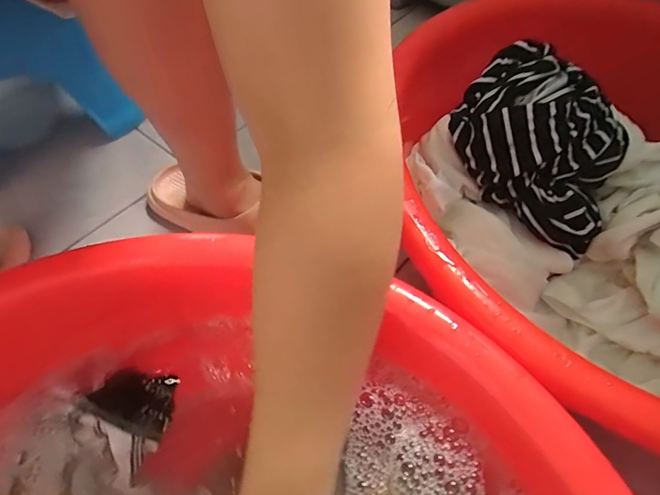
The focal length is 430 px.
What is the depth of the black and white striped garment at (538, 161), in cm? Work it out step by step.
Edge pixels: (449, 115), (601, 217)
Real span ~ 17.8 cm
Span in pixels = sqrt((601 - 449)**2 + (217 - 115)**2) = 183 px
Distance = focal length * real span / span in pixels = 430 * 17.8 / 183 = 41.8 cm
